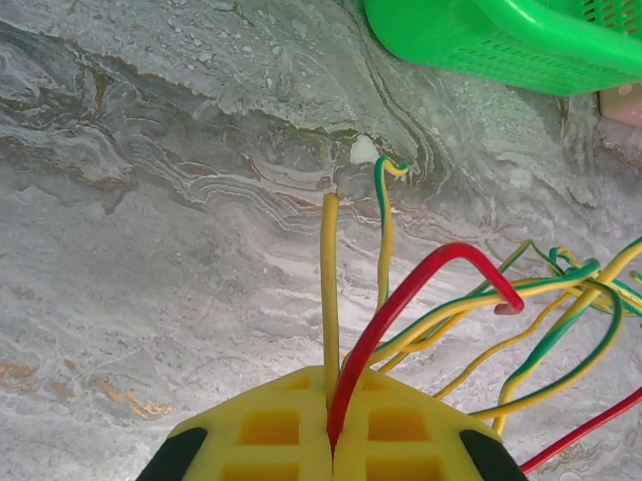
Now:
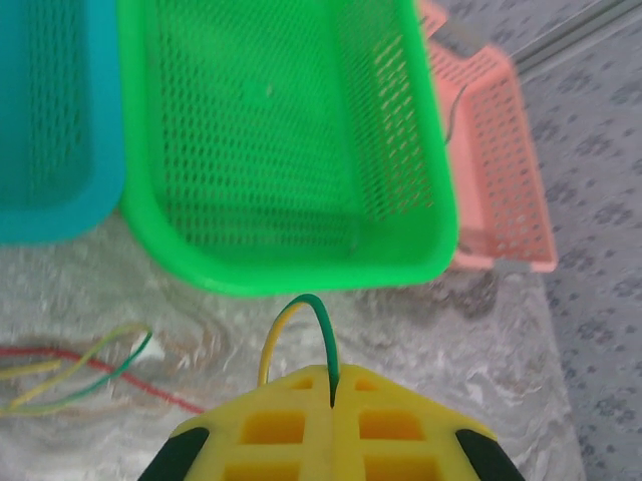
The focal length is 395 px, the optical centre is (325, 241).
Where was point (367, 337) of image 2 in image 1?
[574, 192]
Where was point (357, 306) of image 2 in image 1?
[565, 155]
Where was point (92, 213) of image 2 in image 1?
out of view
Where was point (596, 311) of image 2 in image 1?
out of view
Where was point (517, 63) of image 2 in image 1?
out of view
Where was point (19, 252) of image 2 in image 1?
[242, 16]
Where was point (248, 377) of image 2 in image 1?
[460, 207]
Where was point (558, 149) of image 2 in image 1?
out of view
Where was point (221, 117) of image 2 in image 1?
out of view
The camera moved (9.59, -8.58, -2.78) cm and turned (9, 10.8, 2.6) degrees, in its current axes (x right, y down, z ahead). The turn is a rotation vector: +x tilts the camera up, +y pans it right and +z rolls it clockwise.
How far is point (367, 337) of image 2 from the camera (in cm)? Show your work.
In image 1: (574, 192)
Lens distortion: small
Corrected for the turn = (574, 192) rotated by (-9, -10.8, -2.6) degrees = (478, 248)
Parallax in x = 478 - 367 = 111 px
Pixels from centre = 478 - 325 = 153 px
Depth = (focal length * move right - pixels from centre * move ahead) / parallax = (395 * 9.59 - 153 * (-2.78)) / 111 = (3788.05 - (-425.34)) / 111 = 4213.39 / 111 = 38.0 cm
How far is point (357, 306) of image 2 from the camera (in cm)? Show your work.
In image 1: (565, 155)
Lens distortion: small
Corrected for the turn = (565, 155) rotated by (-9, -10.8, -2.6) degrees = (466, 215)
Parallax in x = 466 - 357 = 109 px
Pixels from centre = 466 - 325 = 141 px
Depth = (focal length * move right - pixels from centre * move ahead) / parallax = (395 * 9.59 - 141 * (-2.78)) / 109 = (3788.05 - (-391.98)) / 109 = 4180.03 / 109 = 38.3 cm
